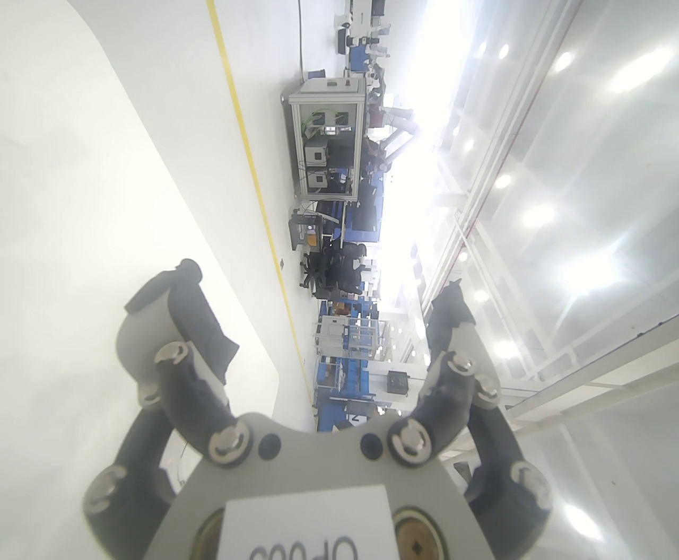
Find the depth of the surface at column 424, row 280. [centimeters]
Depth: 739.9cm.
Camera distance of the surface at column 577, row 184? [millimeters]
It's roughly 4040mm from the lens.
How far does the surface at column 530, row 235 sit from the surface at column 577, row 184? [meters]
roughly 1.105m
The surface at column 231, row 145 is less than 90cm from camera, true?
no
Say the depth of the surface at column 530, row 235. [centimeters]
The surface at column 530, row 235 sits about 488.4cm away.
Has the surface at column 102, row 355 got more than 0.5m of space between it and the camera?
no
